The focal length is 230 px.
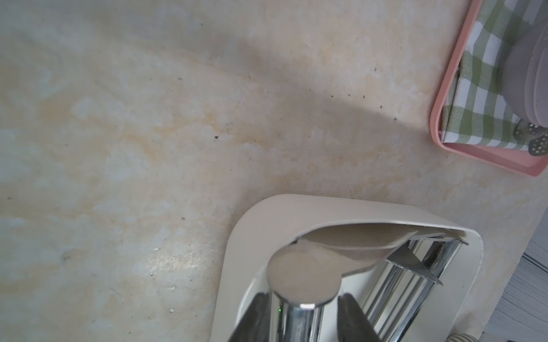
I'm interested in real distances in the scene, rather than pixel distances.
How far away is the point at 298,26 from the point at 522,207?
0.526 m

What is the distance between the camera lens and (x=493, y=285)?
1.477 ft

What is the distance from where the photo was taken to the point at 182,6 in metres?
0.140

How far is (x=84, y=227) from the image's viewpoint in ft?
0.535

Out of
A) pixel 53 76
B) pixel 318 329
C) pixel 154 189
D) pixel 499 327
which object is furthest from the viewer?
pixel 499 327

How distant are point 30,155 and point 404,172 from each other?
0.997ft

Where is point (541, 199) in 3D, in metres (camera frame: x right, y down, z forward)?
(0.537, 0.053, 0.401)

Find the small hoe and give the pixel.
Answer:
(299, 280)

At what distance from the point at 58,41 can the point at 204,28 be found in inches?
2.93

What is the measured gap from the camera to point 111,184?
0.159 m

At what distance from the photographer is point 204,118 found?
163mm

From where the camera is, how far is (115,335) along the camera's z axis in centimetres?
19.5

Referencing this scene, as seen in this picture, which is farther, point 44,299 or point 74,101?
point 44,299

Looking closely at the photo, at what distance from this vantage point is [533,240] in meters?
0.445

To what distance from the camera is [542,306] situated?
1.534 feet

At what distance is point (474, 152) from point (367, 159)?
16.4 cm

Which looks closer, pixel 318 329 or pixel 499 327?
pixel 318 329

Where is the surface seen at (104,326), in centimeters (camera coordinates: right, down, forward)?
(-13.1, 11.3, 19.0)
